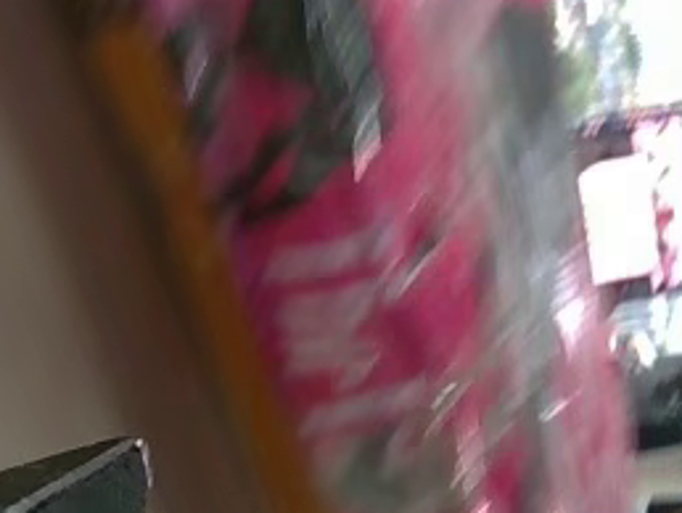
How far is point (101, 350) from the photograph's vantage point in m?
0.146

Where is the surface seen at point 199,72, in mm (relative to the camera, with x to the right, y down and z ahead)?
(-15, -20, 120)

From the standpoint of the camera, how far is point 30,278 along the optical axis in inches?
5.27

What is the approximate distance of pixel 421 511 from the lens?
13.8cm

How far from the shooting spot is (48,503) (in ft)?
0.252

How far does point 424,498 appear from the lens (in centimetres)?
13.7

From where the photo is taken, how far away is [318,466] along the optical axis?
0.451ft

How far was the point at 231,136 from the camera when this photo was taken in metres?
0.122

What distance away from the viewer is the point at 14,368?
0.128 metres

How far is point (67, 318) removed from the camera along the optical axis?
0.140 meters
